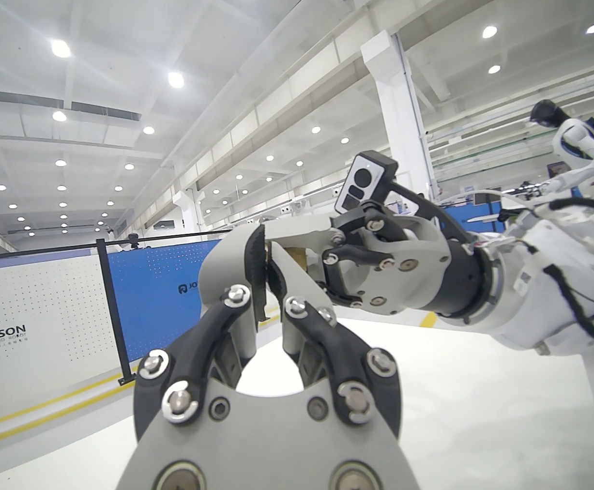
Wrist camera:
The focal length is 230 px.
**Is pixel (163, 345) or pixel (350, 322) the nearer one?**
pixel (350, 322)

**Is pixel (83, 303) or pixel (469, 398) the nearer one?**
pixel (469, 398)

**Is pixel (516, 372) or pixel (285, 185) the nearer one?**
pixel (516, 372)

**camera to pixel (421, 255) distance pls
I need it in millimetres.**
approx. 151 millimetres

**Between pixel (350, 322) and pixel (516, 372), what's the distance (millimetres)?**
approx. 398 millimetres

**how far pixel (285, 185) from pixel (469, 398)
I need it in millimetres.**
approx. 7262 millimetres

